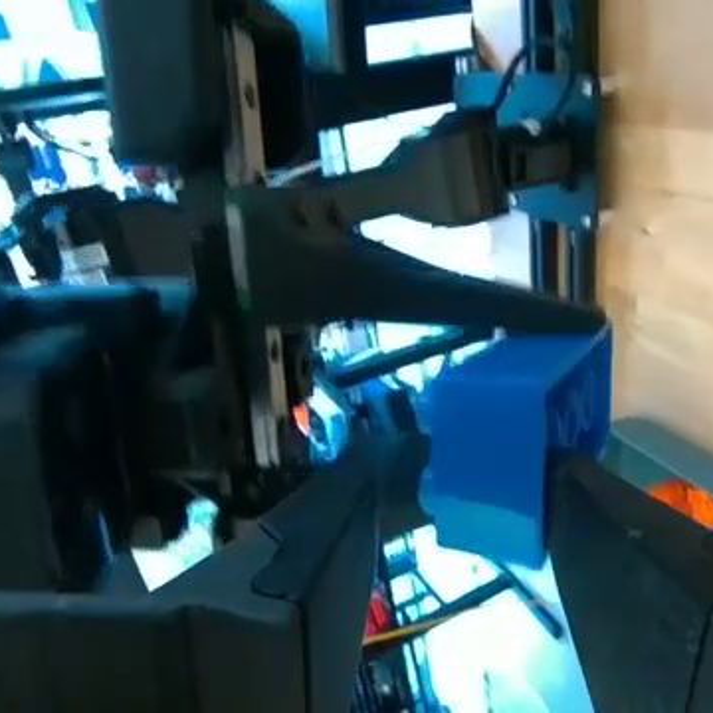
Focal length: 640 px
### Please give the horizontal and the vertical move that line up the jaws with the small blue block @ (x=521, y=399). Answer in millimetres. Answer in a sentence.
The move is 9mm right and 13mm up.

